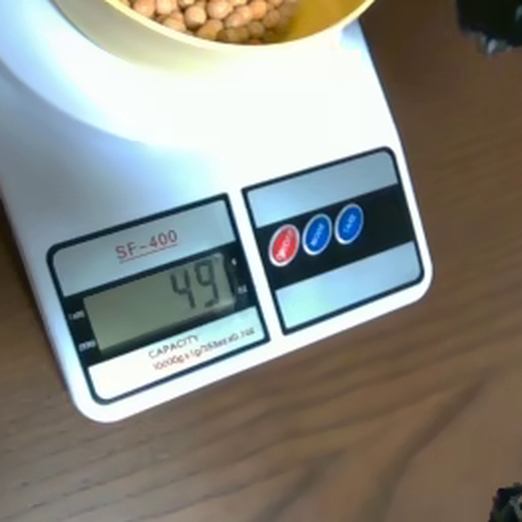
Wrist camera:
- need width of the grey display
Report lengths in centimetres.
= 1.9
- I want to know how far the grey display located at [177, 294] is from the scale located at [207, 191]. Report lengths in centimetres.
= 3.8
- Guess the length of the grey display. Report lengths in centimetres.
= 5.1
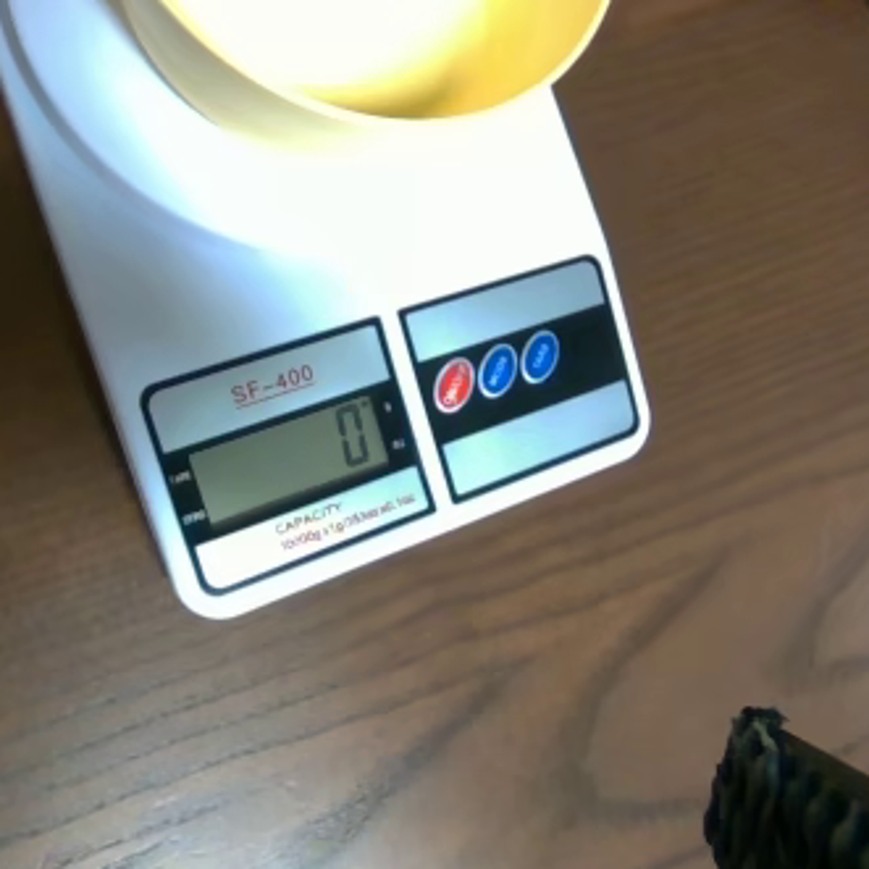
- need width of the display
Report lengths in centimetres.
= 1.8
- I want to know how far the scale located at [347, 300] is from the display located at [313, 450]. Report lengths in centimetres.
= 4.1
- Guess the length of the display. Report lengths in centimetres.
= 5.1
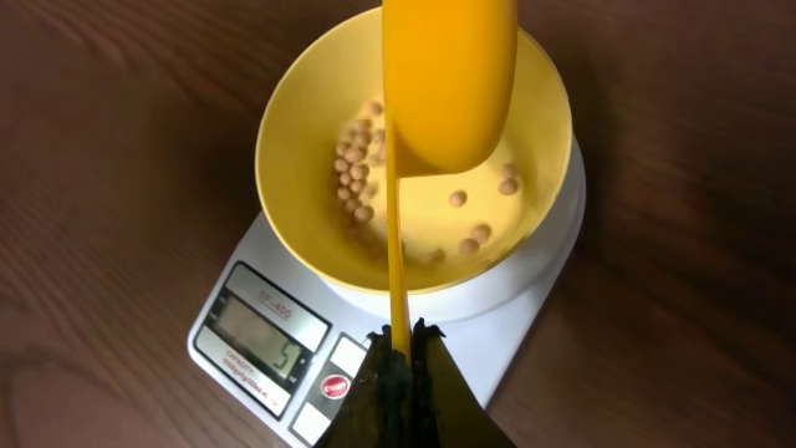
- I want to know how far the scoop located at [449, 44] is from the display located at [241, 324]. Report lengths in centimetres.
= 17.7
